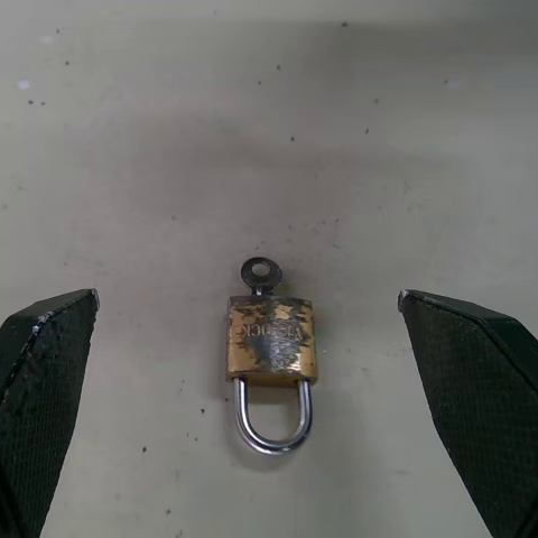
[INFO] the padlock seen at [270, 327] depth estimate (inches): 4.6
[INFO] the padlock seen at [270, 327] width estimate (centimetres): 2.2
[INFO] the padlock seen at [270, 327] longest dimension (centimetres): 5.5
